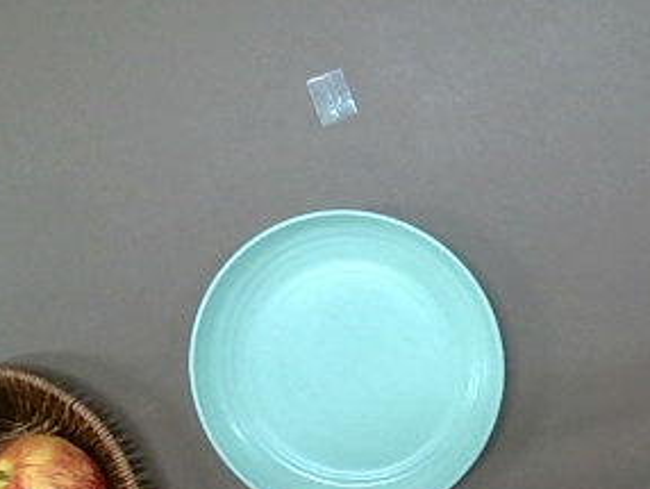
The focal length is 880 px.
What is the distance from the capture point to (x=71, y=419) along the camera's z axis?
1.943 feet

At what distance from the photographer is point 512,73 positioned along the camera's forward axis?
54.8 cm

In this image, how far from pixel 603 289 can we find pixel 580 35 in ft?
0.51

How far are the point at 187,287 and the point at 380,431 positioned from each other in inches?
6.16

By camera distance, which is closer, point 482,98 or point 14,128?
point 482,98

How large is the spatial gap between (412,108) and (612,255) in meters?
0.16

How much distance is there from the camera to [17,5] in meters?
0.61

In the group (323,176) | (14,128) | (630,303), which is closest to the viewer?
(630,303)

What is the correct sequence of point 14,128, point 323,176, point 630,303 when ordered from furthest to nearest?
point 14,128 → point 323,176 → point 630,303

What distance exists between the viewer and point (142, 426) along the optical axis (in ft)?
1.98

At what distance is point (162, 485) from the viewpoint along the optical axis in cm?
60.3

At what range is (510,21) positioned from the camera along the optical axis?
21.53 inches

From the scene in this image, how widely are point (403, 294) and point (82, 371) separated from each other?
0.22 meters

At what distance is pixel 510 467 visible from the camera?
55.5 centimetres

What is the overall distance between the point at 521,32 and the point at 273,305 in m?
0.23

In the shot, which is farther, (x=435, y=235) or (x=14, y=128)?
(x=14, y=128)

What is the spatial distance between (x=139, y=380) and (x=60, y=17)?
23.6cm

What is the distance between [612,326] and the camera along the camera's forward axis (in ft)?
1.77

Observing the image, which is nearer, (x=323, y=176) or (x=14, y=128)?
(x=323, y=176)

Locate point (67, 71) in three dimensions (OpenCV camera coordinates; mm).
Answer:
(-160, -107, 604)

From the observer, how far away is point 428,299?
0.56 m

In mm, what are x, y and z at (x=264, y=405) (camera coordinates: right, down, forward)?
(-38, 106, 579)

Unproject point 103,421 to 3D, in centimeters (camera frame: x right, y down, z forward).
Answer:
(-14.7, 12.0, 60.9)
